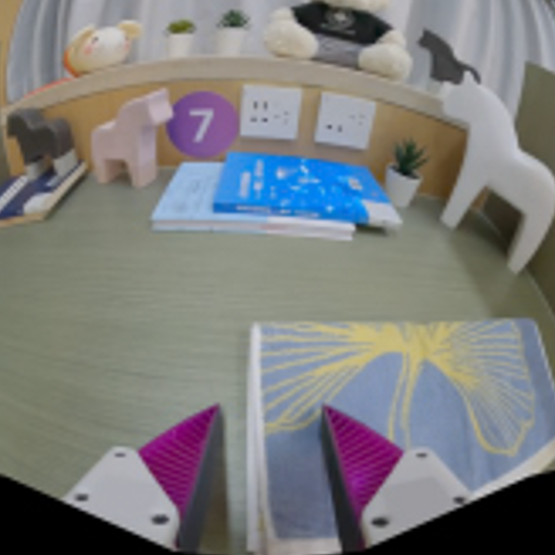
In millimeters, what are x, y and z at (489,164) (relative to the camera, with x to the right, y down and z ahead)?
(322, -177, 336)

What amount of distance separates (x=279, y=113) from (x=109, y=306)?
362 mm

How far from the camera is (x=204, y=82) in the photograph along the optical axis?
373 millimetres

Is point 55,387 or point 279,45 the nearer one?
point 55,387

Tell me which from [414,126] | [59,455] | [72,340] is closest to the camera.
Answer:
[59,455]

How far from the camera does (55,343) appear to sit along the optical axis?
0.21 meters

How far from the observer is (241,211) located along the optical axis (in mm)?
344

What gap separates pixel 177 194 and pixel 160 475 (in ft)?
1.17

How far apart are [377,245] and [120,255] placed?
31.0 cm

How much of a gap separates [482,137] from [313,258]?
0.34 m

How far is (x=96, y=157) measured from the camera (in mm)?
386

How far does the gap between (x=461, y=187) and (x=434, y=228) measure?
0.09 m

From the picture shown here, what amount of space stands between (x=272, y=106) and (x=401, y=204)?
10.15 inches

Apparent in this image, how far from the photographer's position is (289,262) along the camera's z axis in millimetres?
317

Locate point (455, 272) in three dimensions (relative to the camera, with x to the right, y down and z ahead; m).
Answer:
(0.238, -0.010, 0.346)

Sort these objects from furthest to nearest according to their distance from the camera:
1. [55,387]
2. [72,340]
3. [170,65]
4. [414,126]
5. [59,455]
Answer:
[414,126] > [170,65] > [72,340] > [55,387] > [59,455]

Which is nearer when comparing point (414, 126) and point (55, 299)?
point (55, 299)

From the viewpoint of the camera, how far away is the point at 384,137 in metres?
0.44

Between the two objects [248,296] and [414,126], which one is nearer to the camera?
[248,296]

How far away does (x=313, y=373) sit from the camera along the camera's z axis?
0.691 feet

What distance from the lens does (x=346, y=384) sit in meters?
0.21

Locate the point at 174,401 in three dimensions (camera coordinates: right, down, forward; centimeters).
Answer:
(-7.6, 9.0, 19.5)

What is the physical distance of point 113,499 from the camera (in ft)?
0.20
